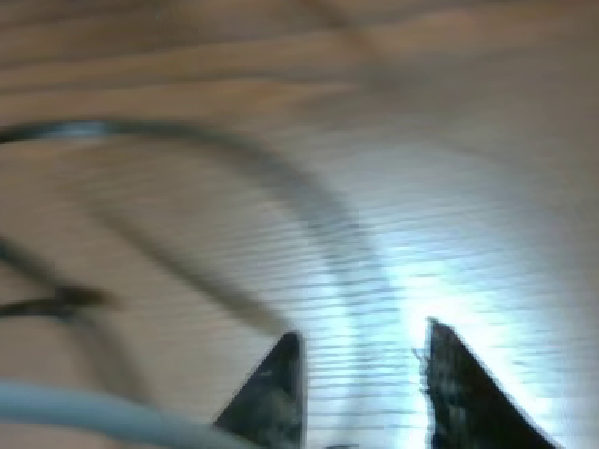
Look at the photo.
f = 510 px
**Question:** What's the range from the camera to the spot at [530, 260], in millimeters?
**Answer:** The camera is 203 mm from the spot at [530, 260].

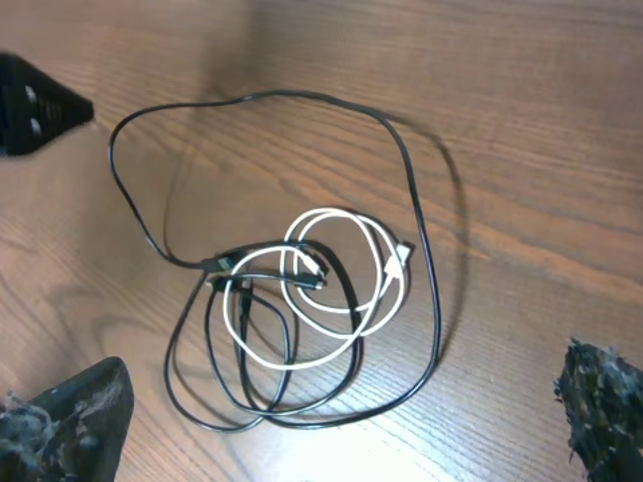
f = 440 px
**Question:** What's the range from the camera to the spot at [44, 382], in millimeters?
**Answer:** The camera is 531 mm from the spot at [44, 382].

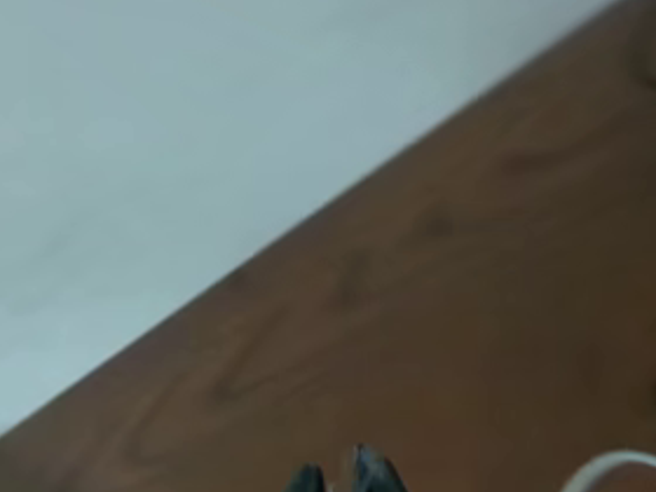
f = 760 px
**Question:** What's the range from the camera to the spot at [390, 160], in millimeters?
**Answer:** The camera is 643 mm from the spot at [390, 160].

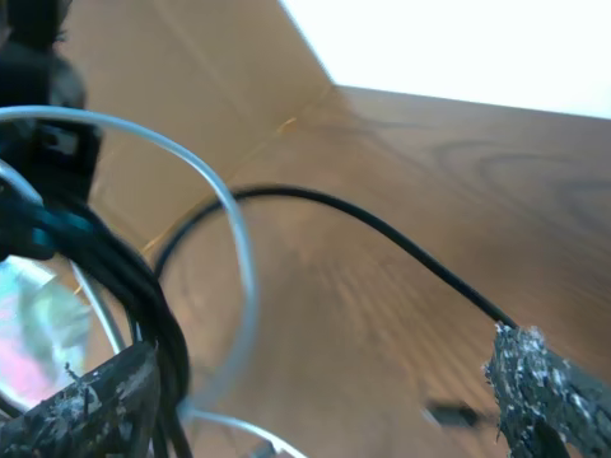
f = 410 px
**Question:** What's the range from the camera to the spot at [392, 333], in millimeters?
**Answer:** The camera is 418 mm from the spot at [392, 333].

